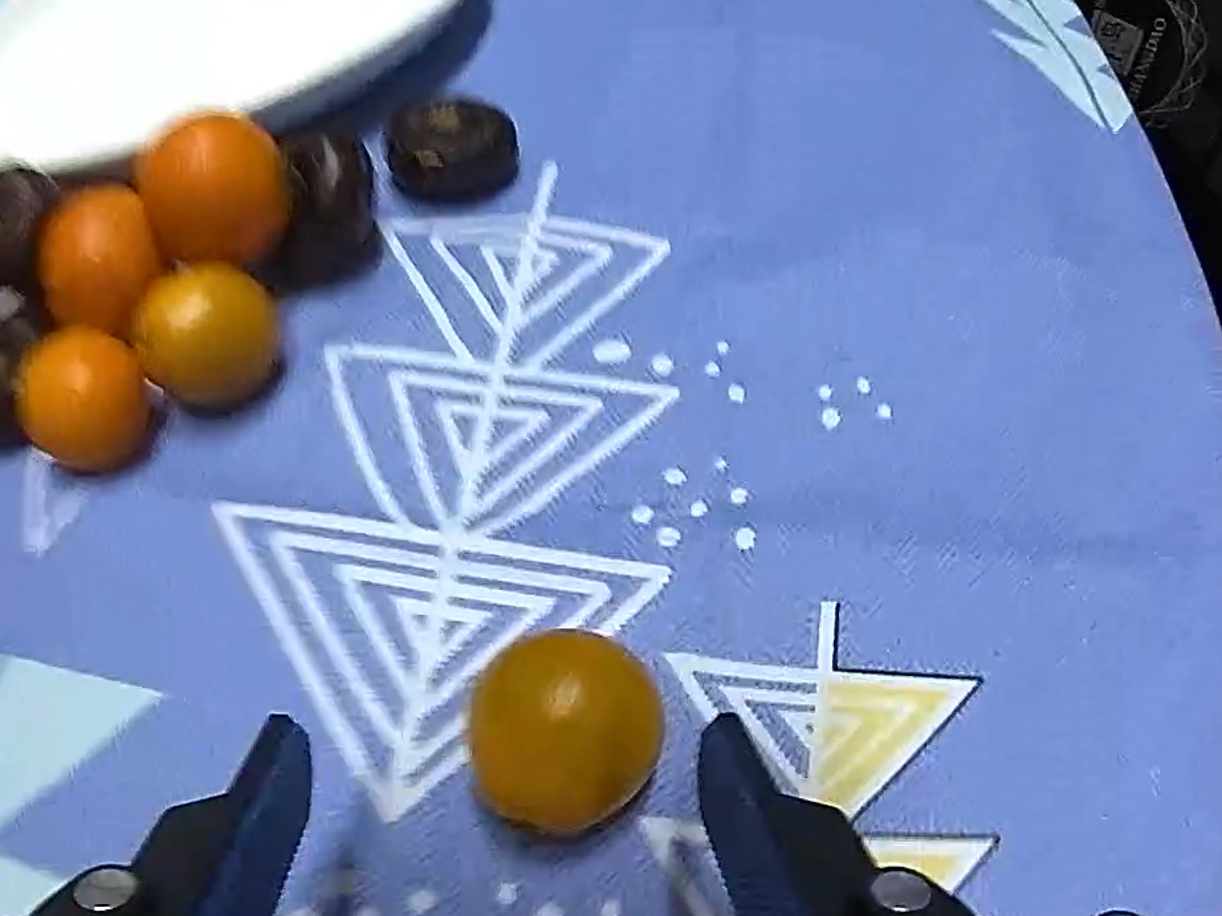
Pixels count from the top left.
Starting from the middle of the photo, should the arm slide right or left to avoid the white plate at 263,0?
right
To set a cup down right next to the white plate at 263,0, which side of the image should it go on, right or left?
left
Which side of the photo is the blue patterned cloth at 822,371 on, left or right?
right
